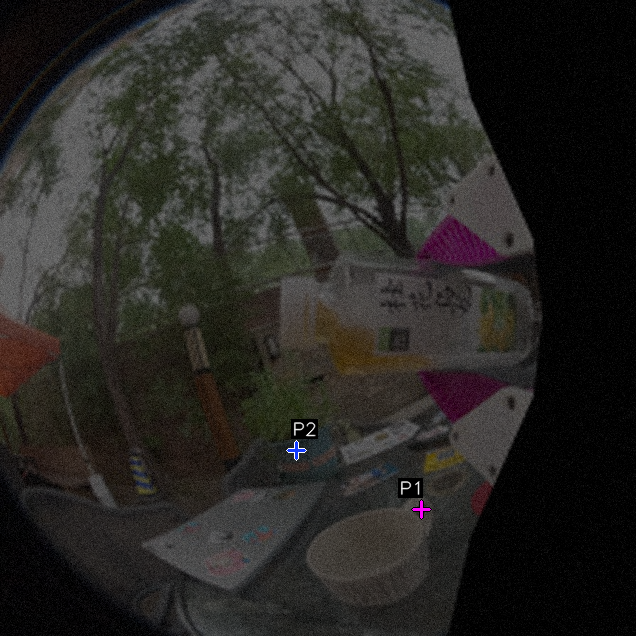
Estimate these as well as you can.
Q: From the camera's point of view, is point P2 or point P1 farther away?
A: point P2
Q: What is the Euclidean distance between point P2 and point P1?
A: around 340 millimetres
